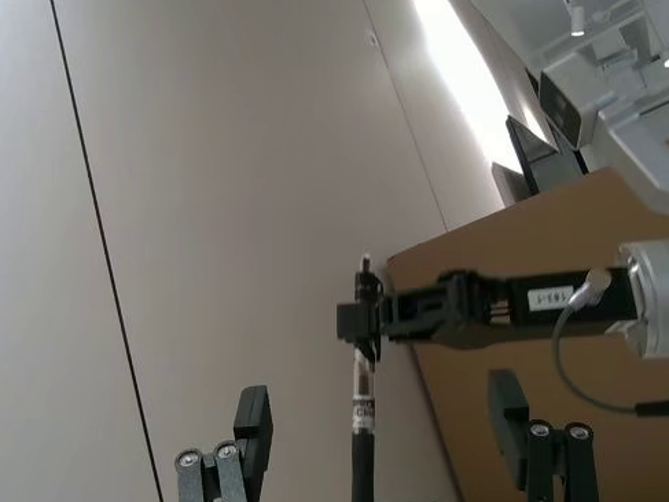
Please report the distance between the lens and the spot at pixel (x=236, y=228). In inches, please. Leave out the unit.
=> 26.5
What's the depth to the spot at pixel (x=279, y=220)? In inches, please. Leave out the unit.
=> 29.5
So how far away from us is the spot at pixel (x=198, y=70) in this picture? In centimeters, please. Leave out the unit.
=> 70.1
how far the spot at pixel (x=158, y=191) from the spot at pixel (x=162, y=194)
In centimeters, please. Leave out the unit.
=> 0.5
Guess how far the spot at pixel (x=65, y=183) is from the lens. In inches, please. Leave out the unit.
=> 19.9
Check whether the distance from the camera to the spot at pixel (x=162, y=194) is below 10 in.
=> No.
